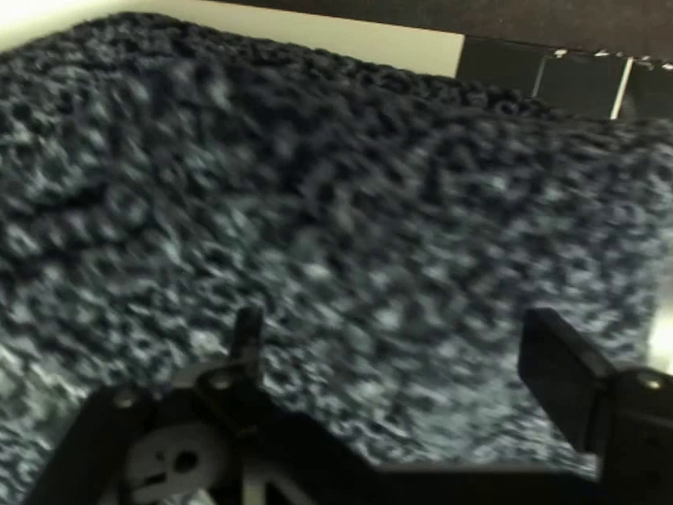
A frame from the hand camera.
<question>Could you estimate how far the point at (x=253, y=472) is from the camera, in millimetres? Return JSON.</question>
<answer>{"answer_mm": 87}</answer>
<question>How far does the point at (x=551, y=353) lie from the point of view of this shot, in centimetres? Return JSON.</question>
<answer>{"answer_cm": 16.3}</answer>
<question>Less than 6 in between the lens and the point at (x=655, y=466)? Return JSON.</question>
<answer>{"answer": true}</answer>
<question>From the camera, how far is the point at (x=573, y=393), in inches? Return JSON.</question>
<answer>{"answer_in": 6.0}</answer>
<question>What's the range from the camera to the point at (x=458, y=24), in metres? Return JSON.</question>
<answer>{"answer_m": 0.373}</answer>
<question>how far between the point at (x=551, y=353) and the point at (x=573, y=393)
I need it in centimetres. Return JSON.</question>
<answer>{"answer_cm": 1.4}</answer>
